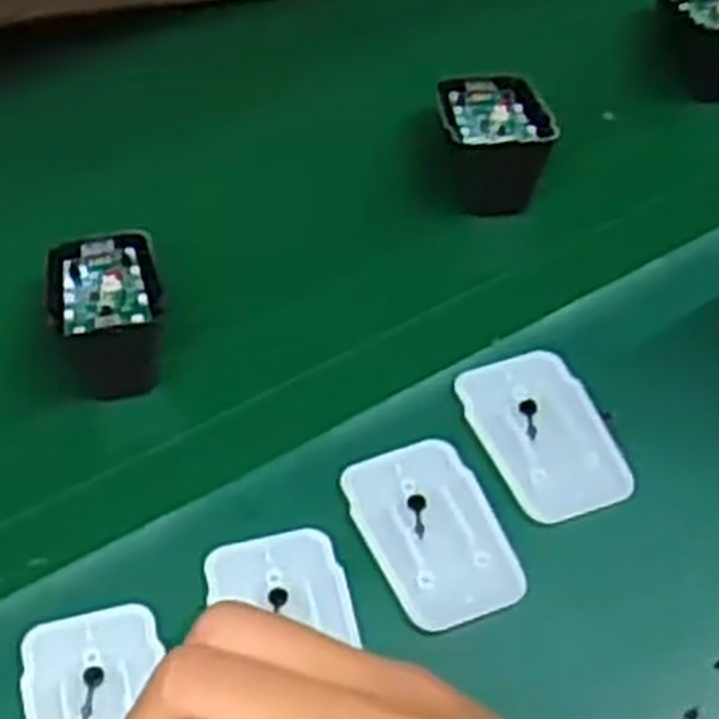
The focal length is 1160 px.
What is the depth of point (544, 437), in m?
0.421
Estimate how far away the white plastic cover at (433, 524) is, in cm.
40.1
